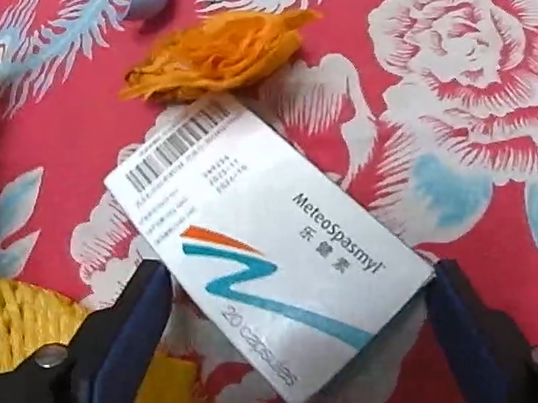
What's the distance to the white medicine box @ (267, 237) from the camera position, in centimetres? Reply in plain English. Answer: The distance between the lens and the white medicine box @ (267, 237) is 11.4 centimetres.
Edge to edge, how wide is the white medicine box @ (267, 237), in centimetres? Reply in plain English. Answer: The real-world width of the white medicine box @ (267, 237) is close to 4.8 centimetres.
